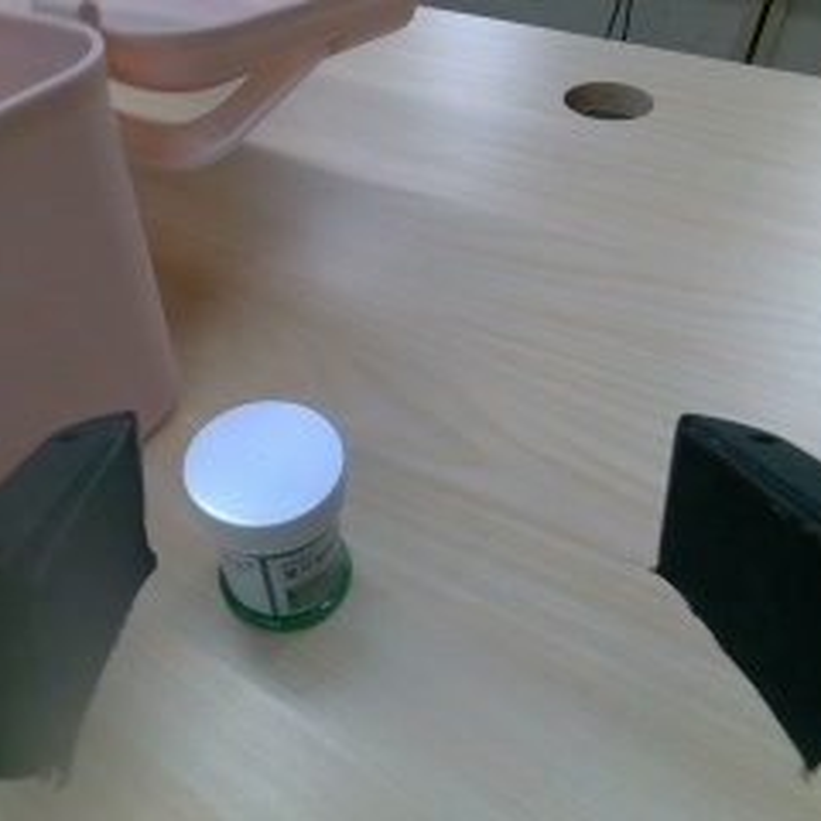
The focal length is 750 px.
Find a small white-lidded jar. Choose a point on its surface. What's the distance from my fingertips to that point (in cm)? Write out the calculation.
Where the fingertips would meet: pixel (396, 453), depth: about 11.2 cm
Small white-lidded jar: pixel (265, 453), depth: about 18.6 cm
Forward = object depth - fingertip depth = 18.6 - 11.2 = 7.4 cm
Right of the fingertips: about -2.7 cm
Down from the fingertips: about 0.4 cm
Distance = sqrt(forward^2 + right^2 + down^2) = sqrt(7.4^2 + (-2.7)^2 + 0.4^2) = 7.9 cm
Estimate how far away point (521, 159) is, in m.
0.37
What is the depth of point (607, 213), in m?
0.34
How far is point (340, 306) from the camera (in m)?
0.31
